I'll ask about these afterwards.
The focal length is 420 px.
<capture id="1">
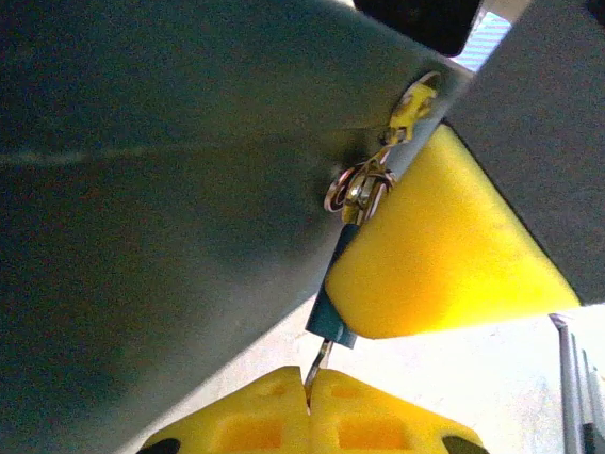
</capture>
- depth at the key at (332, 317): 9 cm
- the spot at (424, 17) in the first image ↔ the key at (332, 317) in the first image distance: 10 cm
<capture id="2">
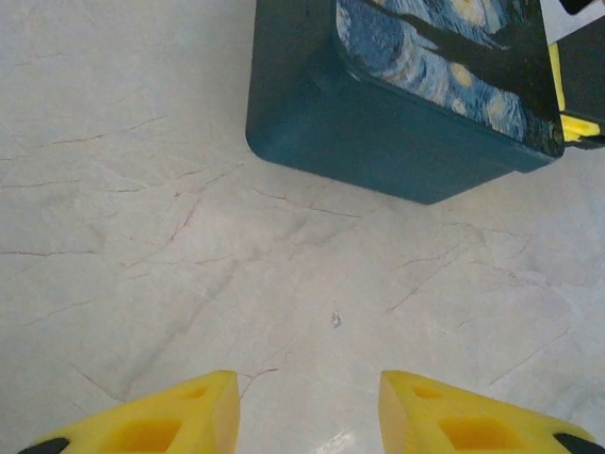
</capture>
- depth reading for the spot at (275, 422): 17 cm
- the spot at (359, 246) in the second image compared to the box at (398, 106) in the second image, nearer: the box at (398, 106) in the second image
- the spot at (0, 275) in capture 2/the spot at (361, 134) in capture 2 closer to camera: the spot at (0, 275) in capture 2
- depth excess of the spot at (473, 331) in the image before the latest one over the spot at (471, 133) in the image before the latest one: 28 cm
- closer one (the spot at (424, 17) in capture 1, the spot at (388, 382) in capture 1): the spot at (424, 17) in capture 1
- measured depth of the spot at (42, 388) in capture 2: 13 cm
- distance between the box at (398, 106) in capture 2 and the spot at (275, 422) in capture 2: 13 cm
